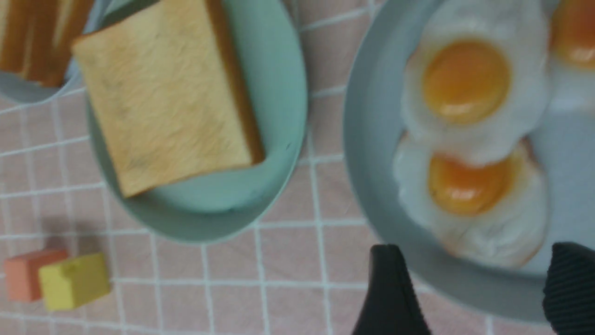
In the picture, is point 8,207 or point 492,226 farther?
point 8,207

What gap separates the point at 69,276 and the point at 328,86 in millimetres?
253

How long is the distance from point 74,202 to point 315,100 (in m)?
0.246

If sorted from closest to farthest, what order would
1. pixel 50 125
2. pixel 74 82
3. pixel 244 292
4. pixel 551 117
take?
pixel 551 117 → pixel 244 292 → pixel 74 82 → pixel 50 125

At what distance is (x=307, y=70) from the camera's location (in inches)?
10.32

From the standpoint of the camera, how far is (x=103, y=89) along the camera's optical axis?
0.973 feet

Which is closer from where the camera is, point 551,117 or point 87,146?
point 551,117

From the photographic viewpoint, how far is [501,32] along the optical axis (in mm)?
206

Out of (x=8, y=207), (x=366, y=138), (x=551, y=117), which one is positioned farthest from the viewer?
(x=8, y=207)

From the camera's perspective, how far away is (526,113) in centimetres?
20.5

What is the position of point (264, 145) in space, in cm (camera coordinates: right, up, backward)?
(-2.8, 2.0, -27.8)

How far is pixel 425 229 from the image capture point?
0.770 ft

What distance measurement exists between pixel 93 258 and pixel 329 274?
209 millimetres

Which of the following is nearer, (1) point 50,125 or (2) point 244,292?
(2) point 244,292

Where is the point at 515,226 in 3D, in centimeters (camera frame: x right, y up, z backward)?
(10.4, -2.6, -21.2)

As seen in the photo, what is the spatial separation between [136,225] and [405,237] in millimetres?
219

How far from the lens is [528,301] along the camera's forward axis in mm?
211

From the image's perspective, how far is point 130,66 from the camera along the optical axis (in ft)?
0.919

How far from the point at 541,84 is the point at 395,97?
0.233 feet

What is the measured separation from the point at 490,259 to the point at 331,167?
10.2 centimetres

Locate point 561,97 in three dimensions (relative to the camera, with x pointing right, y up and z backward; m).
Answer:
(0.120, 0.037, -0.200)

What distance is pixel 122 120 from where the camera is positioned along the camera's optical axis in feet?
0.976

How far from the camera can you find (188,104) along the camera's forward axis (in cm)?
26.9
